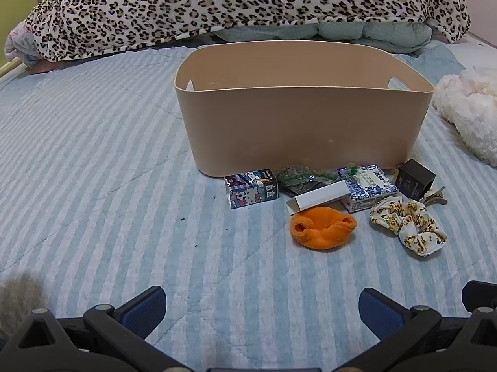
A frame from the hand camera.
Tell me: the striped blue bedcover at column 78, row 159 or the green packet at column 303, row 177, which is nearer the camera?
green packet
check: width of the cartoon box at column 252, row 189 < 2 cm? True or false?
False.
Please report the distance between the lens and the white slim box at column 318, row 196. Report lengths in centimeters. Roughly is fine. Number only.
27
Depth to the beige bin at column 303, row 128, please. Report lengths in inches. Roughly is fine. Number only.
11
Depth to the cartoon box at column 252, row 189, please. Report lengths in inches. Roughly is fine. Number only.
11
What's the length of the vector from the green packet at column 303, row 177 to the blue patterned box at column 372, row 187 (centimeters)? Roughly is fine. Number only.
8
